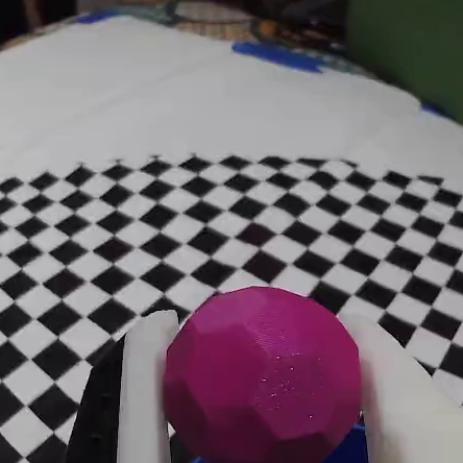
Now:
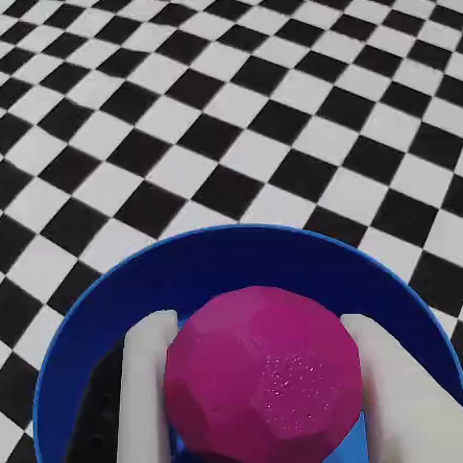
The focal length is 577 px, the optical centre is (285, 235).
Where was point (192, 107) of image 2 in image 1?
hidden
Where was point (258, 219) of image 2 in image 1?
hidden
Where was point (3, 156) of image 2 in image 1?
[111, 336]
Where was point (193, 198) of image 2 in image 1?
hidden
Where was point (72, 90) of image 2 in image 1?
[170, 290]
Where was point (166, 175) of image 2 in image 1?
hidden
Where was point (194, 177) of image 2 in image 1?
hidden
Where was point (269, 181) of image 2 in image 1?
hidden
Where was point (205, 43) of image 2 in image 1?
[283, 265]
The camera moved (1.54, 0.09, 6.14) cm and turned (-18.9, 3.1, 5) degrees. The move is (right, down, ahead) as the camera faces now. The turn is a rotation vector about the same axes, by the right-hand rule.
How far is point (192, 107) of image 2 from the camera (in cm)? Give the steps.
Same point in image 1: hidden, so can't triangulate
Depth: about 22.8 cm
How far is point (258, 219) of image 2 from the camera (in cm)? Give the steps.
Same point in image 1: hidden, so can't triangulate
Depth: about 19.8 cm
